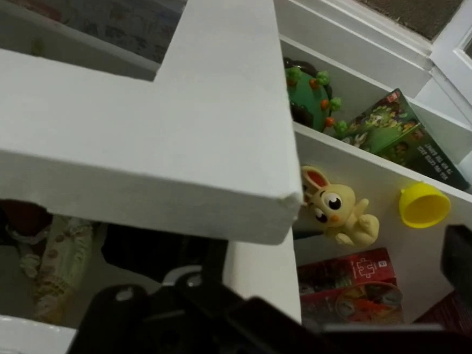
Operator: the yellow cup how wide
(Unit: inches) Just the number.
Robot: 2.6
Operator: What is the distance between the rabbit toy at pixel (341,211) and the yellow cup at pixel (423,206), measured point to point (inches)? Just the number.
Robot: 4.4
